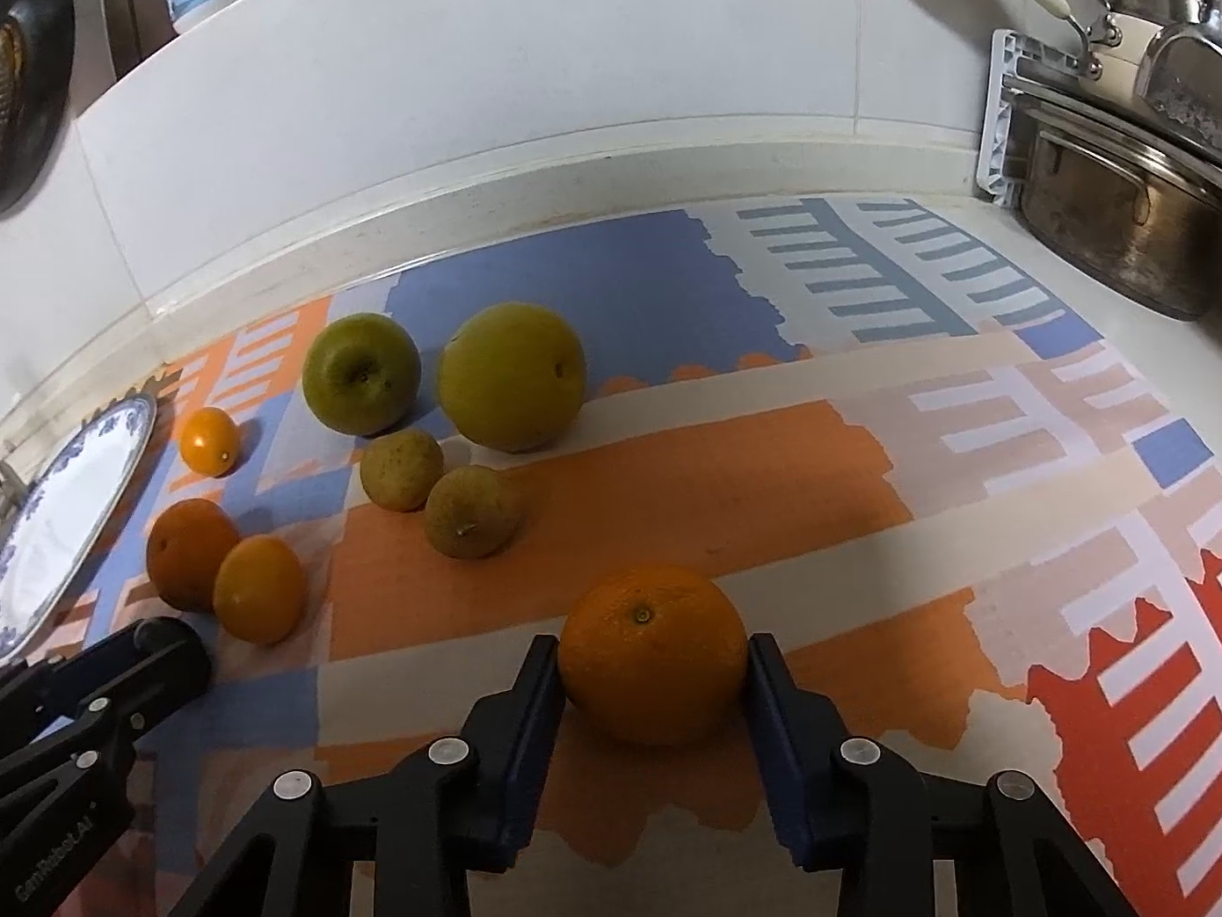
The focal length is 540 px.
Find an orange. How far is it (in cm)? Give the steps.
Position in the image: (651, 658)
Edges: (559, 651), (745, 659)
Apparent span = √((745 − 559)² + (659 − 651)²) = 186 px
Real span ≈ 3.6 cm
Distance = focal length × real span ÷ apparent span = 540 × 3.6 ÷ 186 = 10.5 cm
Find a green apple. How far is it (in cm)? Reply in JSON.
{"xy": [363, 360], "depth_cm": 17.2}
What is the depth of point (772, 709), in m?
0.086
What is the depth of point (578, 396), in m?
0.171
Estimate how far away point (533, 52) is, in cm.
24.7
